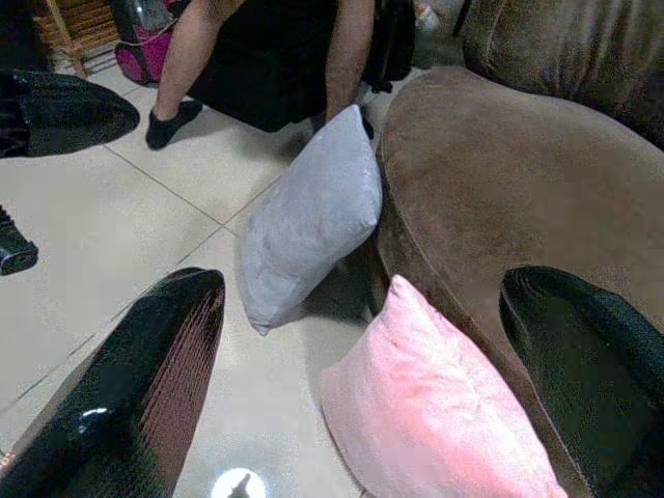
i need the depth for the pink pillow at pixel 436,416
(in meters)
about 0.443 m
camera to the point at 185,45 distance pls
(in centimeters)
about 94.8 cm
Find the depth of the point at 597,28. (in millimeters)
about 705 mm
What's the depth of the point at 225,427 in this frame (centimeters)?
about 72.5 cm
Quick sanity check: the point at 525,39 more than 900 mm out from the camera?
nope
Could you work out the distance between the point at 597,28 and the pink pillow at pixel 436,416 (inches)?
about 27.1 in
